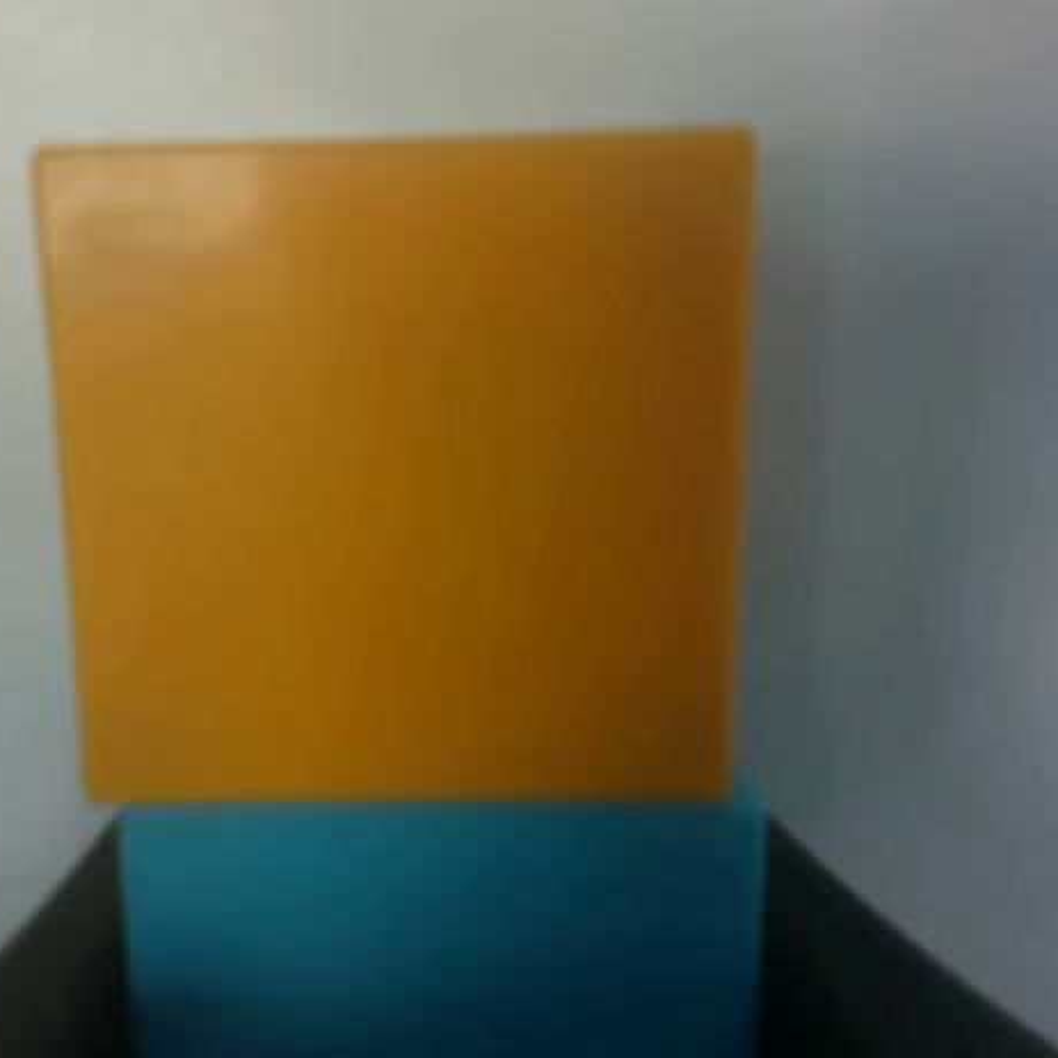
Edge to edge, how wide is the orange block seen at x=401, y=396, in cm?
Close to 4.5 centimeters.

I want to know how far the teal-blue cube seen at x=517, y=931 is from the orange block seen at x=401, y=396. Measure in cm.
It comes to 4.1 centimeters.

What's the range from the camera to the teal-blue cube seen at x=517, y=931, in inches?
The depth is 4.0 inches.

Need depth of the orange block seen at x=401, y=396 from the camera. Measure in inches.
Maybe 3.6 inches.

